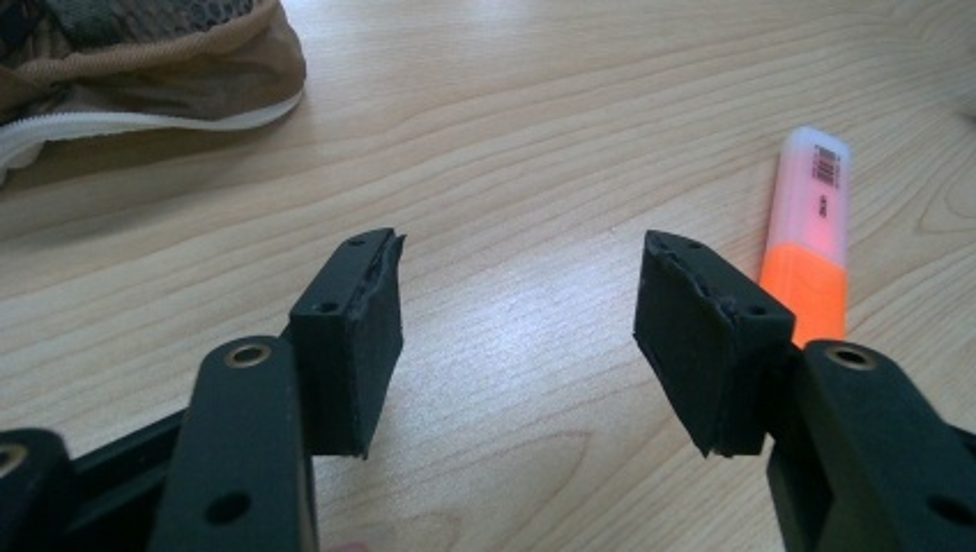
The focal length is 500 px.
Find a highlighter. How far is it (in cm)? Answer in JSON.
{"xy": [811, 247], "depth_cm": 16.5}
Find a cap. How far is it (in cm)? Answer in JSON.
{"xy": [827, 164], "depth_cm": 19.4}
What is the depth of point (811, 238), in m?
0.168
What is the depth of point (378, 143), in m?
0.176
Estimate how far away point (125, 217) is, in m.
0.141
